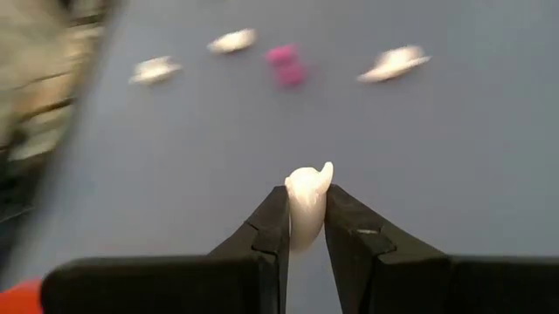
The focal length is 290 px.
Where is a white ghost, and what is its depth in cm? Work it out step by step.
Pixel: (307, 182)
Opposite edges: (308, 167), (314, 238)
Apparent size = √((314 - 308)² + (238 - 167)²) = 71 px
Actual size ≈ 2.4 cm
Depth = focal length · actual size / apparent size = 290 · 2.4 / 71 = 9.8 cm
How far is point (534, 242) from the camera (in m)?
0.140
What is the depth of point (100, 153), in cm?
25.2
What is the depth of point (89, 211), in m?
0.231
